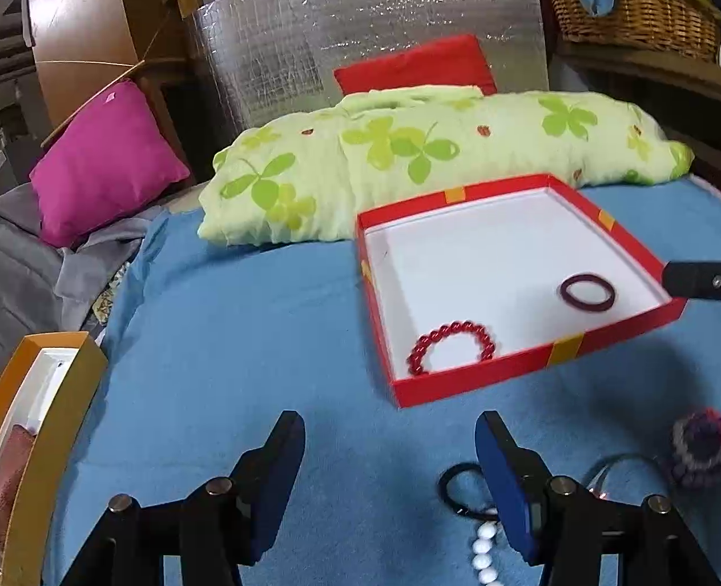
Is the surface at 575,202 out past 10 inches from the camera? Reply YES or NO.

YES

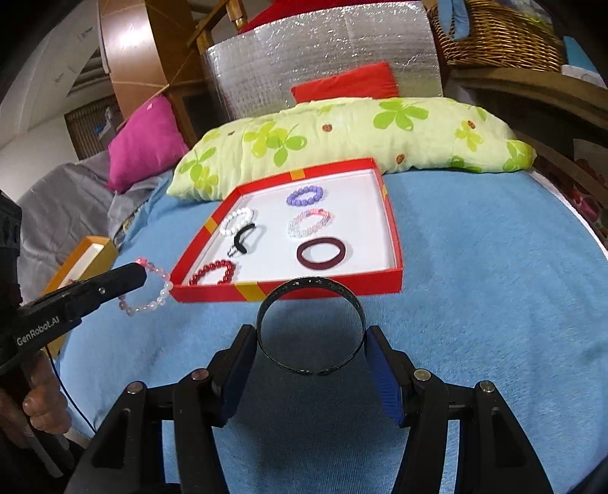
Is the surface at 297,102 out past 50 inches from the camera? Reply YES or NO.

NO

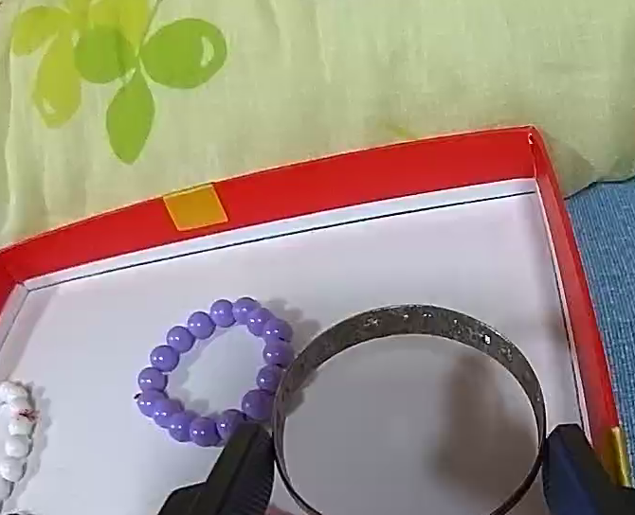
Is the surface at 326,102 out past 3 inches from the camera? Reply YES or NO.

YES

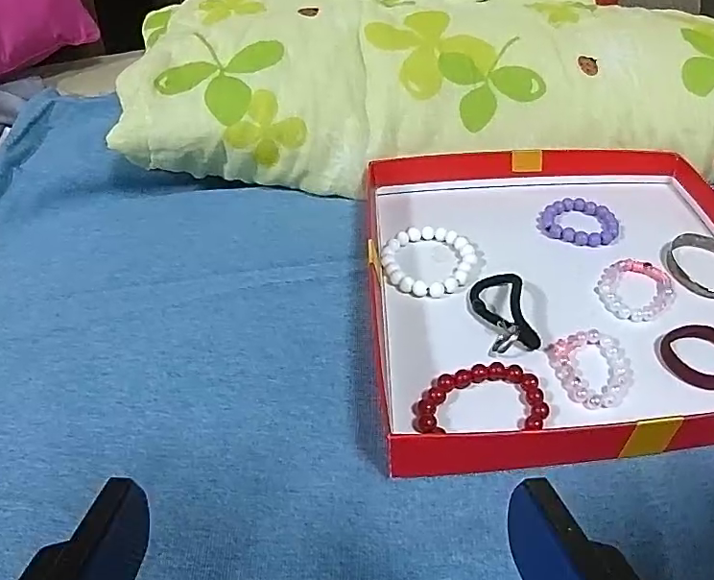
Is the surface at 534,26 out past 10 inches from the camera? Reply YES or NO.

YES

